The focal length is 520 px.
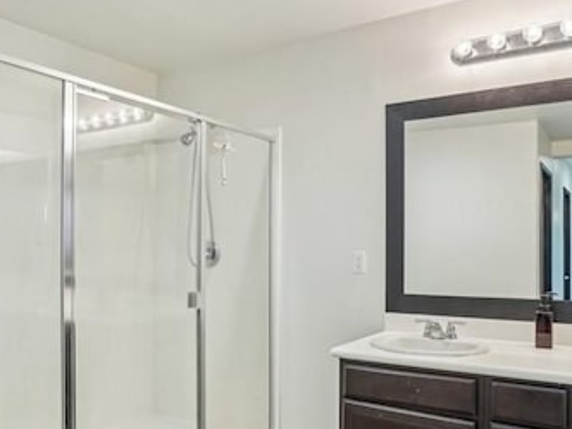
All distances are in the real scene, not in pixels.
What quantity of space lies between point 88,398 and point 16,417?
0.51 metres

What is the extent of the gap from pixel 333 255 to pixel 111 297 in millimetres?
1254

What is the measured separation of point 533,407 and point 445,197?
111 centimetres

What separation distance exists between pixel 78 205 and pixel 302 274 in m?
1.29

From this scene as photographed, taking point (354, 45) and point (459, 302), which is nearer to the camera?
point (459, 302)

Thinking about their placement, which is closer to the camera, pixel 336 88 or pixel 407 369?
pixel 407 369

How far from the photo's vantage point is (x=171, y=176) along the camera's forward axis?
9.78 ft

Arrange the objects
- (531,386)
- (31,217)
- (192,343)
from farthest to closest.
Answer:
(192,343) > (31,217) > (531,386)

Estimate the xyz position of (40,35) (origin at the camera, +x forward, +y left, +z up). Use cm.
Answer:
(314, 140, 102)

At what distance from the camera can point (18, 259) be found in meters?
2.24

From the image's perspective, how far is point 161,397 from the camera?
2989 mm

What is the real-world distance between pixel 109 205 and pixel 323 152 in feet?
4.01

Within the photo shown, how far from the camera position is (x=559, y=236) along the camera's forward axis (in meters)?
2.30

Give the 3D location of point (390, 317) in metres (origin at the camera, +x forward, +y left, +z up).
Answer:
(2.74, -0.56, -0.56)

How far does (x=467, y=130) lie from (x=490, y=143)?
0.13 m

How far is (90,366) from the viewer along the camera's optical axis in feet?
8.73

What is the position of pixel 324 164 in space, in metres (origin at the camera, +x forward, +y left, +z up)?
(3.05, -0.23, 0.28)

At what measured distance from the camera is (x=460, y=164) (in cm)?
260

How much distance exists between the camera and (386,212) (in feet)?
9.16

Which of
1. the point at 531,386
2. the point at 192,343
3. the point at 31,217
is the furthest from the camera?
the point at 192,343

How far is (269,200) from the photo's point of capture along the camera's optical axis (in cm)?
322

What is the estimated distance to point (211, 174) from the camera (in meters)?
3.04
